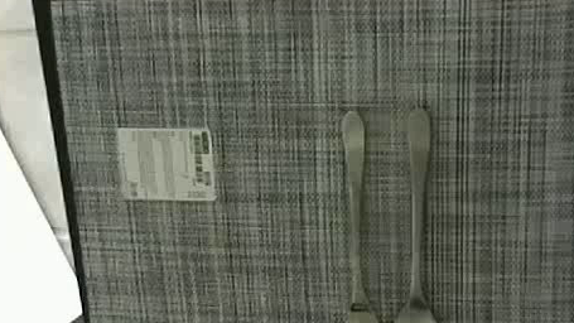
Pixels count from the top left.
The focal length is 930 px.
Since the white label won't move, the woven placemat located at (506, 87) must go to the left in the image to meet it.
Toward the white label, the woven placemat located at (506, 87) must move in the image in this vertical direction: down.
